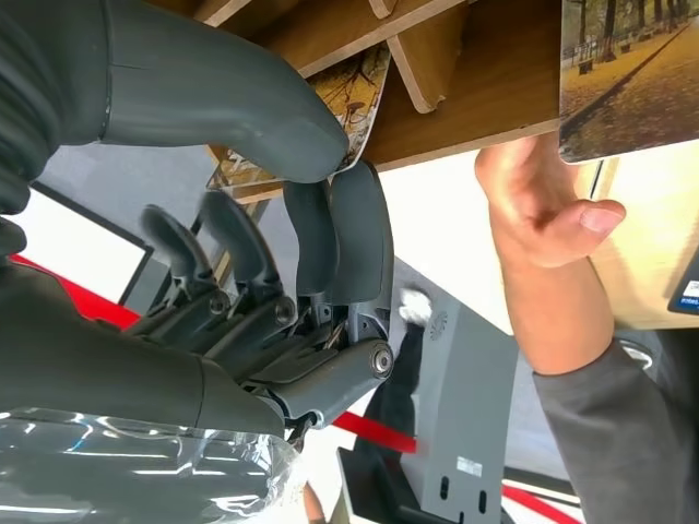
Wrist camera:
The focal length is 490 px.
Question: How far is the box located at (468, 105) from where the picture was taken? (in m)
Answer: Roughly 0.115 metres from the viewpoint.

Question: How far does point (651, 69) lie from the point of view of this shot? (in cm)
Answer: Looks like 8.2 centimetres.

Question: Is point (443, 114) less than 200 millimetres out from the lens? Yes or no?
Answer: Yes.

